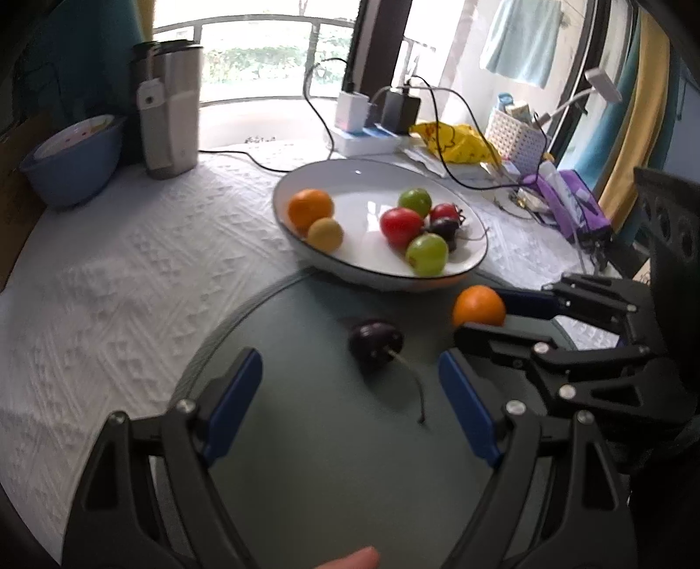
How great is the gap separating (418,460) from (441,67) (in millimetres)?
2305

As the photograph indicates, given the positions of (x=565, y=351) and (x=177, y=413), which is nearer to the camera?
(x=177, y=413)

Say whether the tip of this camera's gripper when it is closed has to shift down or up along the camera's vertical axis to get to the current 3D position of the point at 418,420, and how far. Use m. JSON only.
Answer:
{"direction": "down", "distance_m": 0.038}

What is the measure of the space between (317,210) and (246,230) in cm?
6.4

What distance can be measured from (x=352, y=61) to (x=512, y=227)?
0.382m

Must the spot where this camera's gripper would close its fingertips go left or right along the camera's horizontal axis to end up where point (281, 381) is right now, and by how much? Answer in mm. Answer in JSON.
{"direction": "left", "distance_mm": 34}

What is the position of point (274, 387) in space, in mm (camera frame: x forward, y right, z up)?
(125, -37, -53)

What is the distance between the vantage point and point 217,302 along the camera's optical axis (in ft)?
0.503

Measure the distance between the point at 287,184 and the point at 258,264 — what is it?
2.94 inches

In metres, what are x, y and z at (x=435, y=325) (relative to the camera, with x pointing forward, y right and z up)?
(0.168, 0.057, -0.028)

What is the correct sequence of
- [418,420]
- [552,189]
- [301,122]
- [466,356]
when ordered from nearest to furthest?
[418,420], [466,356], [552,189], [301,122]

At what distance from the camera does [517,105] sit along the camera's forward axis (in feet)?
1.044

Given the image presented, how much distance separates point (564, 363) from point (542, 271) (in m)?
0.204

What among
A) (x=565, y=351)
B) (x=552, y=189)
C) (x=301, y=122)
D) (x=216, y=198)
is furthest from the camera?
(x=301, y=122)

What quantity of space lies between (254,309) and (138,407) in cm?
9.3

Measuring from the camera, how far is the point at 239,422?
0.084 meters

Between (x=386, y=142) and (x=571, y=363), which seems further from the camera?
(x=386, y=142)

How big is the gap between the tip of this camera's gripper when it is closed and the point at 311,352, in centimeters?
2.3

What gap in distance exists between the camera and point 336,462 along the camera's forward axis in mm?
105

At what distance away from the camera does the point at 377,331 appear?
130 millimetres

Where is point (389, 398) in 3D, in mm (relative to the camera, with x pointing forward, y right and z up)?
(131, 22, -61)

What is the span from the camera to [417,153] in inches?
13.45

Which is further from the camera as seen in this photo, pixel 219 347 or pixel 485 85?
pixel 485 85

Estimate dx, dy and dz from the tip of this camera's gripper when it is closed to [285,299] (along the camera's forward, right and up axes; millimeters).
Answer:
(33, -38, 24)

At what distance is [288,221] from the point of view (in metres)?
0.178

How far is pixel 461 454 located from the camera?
0.370 ft

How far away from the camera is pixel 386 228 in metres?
0.191
